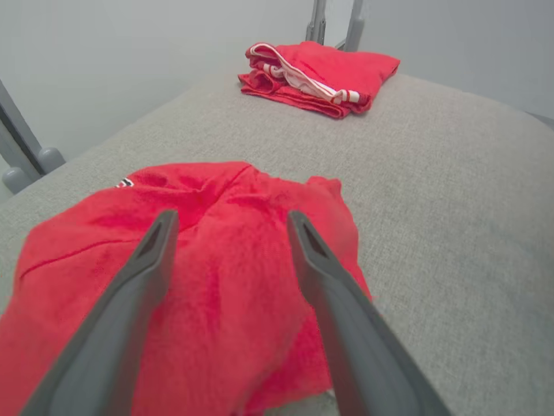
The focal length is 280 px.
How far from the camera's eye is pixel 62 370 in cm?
4.9

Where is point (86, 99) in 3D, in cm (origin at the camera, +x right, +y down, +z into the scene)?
(-36.3, -20.7, 48.7)

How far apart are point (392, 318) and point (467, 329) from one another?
48 millimetres

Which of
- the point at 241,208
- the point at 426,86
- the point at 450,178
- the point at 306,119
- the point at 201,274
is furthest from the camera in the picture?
the point at 426,86

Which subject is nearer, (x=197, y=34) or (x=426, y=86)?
(x=426, y=86)

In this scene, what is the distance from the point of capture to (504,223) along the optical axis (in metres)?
0.25

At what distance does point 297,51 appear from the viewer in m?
0.39

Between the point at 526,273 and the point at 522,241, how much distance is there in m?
0.03

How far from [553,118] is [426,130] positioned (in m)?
0.75

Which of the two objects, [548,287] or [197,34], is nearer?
[548,287]

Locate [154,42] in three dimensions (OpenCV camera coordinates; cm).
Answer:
(-25.6, -34.9, 55.2)

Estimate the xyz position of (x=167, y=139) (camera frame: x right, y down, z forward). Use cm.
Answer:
(-12.2, -7.6, 29.9)

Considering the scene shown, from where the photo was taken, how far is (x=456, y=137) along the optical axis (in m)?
0.33

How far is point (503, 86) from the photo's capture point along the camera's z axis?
0.81 meters

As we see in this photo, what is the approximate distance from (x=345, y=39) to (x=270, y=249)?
1.13 metres

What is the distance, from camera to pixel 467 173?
0.954 ft

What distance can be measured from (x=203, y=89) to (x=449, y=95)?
0.34 meters

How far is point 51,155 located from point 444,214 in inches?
24.04

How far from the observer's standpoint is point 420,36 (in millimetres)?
864

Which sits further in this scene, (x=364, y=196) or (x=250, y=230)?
(x=364, y=196)

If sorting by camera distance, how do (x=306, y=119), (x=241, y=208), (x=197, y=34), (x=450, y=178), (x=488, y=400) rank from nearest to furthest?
1. (x=241, y=208)
2. (x=488, y=400)
3. (x=450, y=178)
4. (x=306, y=119)
5. (x=197, y=34)

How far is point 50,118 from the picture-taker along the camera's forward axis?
44.9cm

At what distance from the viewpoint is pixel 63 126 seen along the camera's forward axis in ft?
1.55
